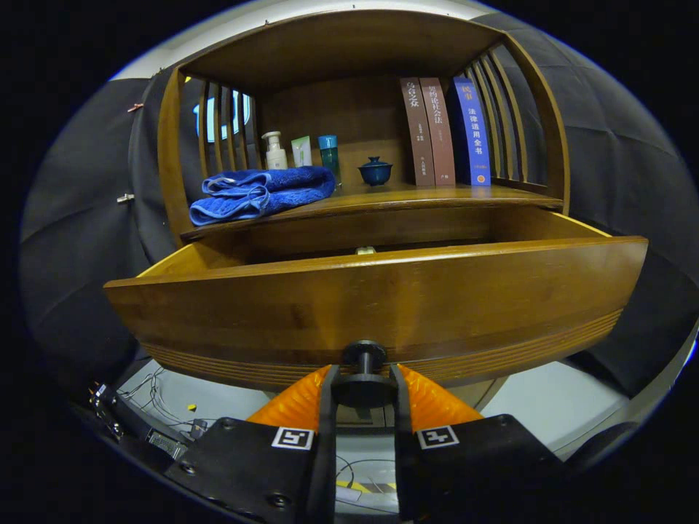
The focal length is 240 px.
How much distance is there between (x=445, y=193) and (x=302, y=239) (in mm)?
252

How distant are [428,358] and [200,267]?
1.056 feet

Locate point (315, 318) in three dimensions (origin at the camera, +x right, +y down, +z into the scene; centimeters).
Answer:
(-1.9, 3.6, 13.0)

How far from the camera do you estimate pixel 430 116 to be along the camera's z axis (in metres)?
0.333

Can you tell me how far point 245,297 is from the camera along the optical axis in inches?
5.11

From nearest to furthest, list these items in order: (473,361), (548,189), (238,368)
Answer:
(473,361) → (238,368) → (548,189)

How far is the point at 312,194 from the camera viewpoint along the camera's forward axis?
1.073ft

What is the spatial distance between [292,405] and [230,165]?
49.7cm

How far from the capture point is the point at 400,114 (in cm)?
46.3

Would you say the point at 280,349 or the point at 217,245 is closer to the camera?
the point at 280,349

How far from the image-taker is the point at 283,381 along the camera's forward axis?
0.143m

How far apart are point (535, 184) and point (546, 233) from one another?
0.316 ft

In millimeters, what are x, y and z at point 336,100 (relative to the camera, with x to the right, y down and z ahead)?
(-43, -464, 460)

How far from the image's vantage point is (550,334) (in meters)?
0.120

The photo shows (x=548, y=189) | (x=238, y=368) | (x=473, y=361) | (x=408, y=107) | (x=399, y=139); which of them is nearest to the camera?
(x=473, y=361)

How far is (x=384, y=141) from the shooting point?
0.502 m

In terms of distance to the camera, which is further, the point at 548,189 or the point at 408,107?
the point at 408,107

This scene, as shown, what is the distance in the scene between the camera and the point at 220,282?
129 millimetres

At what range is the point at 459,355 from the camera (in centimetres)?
13.2

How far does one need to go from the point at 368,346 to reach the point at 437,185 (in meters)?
0.358

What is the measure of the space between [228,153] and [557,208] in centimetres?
57.6

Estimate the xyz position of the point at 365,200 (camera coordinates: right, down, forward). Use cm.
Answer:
(1.7, -8.3, 27.0)

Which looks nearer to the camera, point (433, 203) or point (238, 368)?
point (238, 368)
